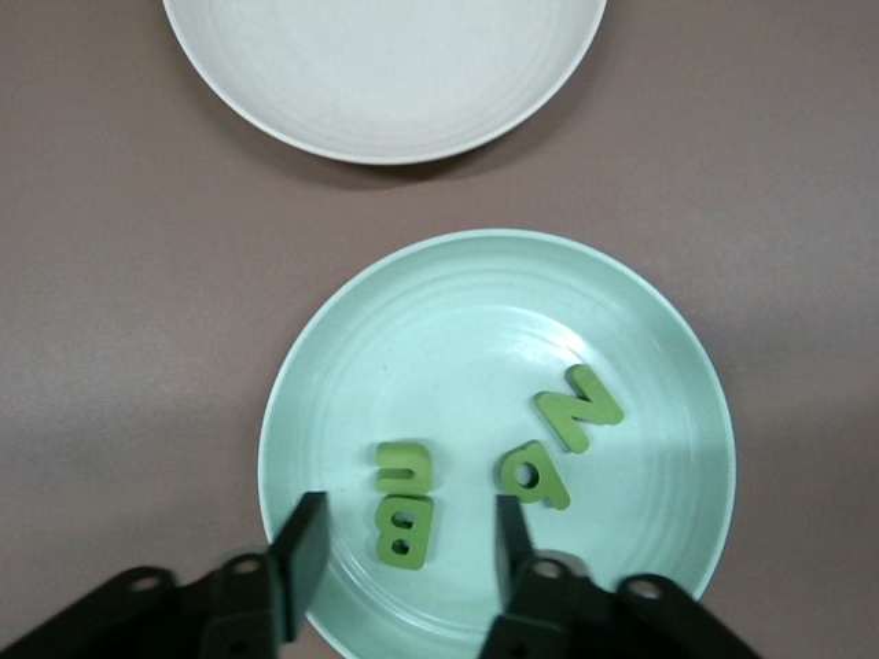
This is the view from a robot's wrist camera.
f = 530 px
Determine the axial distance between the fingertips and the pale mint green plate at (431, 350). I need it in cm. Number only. 8.2
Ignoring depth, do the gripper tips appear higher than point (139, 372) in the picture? no
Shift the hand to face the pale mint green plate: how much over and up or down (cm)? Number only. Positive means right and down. 0.5, -4.8
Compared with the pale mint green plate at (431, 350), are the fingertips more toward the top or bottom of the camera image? bottom
